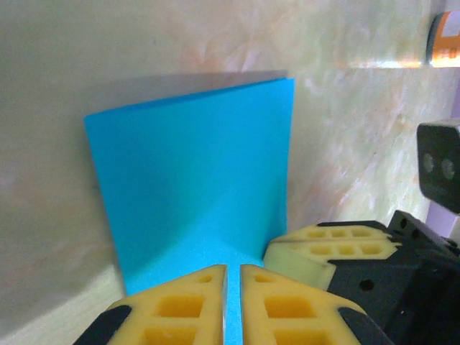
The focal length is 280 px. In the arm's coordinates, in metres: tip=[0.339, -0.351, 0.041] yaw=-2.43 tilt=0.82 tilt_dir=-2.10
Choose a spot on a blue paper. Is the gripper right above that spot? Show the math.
Blue paper: at (192, 165)
Spot straight below the gripper: (187, 234)
Gap right in the image ≈ 0.003 m
Gap up in the image ≈ 0.028 m
Image right, in the arm's axes = (cos(yaw), sin(yaw)) = (cos(-2.43), sin(-2.43)) = (-0.757, -0.653)
Image up, in the arm's axes = (-sin(yaw), cos(yaw)) = (0.653, -0.757)
Move = gap right × image right + gap up × image up = 0.003 × (-0.757, -0.653) + 0.028 × (0.653, -0.757) = (0.016, -0.023) m
New position = tip + move = (0.339, -0.351) + (0.016, -0.023) = (0.355, -0.374) m
Distance to move = √(0.016² + (-0.023)²) = 0.028 m
Lined up (within 0.02 m)? 0.028 ≥ 0.02, so no
